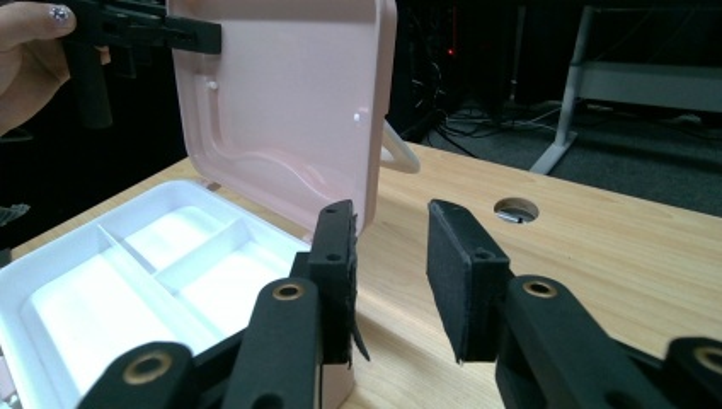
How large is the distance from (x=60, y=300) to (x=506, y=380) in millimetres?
320

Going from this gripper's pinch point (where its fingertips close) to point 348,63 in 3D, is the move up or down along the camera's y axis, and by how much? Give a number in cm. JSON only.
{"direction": "up", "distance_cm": 9.6}

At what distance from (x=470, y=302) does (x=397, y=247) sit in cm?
34.1

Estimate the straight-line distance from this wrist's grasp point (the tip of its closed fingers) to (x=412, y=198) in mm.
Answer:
375

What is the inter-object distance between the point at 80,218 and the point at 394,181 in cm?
47.7

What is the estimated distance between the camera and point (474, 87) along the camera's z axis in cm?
204.1

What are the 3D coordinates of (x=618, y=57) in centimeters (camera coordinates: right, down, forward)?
(114.4, -65.0, 162.4)

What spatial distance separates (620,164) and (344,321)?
71.79 inches

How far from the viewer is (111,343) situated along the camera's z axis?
0.768ft

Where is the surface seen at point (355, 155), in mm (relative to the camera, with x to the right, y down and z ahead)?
(-4, -33, 252)

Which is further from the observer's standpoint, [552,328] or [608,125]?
[608,125]

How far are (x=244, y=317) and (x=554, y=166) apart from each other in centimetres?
163.1

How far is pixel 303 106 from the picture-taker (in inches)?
10.68

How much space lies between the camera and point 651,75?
132.3 cm

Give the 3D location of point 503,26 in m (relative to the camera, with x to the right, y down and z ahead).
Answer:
(0.657, -0.818, 1.694)

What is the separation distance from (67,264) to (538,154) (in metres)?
1.752

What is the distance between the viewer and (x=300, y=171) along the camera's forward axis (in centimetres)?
29.0

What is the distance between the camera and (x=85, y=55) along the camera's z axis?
0.301 m

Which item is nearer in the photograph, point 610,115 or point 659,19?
point 659,19

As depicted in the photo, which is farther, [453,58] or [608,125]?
[453,58]

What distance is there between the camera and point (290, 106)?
0.919ft

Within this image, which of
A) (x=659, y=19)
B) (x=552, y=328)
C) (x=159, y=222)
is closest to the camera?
(x=552, y=328)

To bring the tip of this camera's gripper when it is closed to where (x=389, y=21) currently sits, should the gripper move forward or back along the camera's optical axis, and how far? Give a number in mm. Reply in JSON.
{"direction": "forward", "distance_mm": 76}

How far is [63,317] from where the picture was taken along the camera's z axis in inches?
10.10

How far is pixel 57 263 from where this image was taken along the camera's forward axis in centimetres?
28.6

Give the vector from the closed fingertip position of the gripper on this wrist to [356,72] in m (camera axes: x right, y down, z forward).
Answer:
(-0.011, -0.090, 0.121)

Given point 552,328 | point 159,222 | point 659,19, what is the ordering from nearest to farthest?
1. point 552,328
2. point 159,222
3. point 659,19
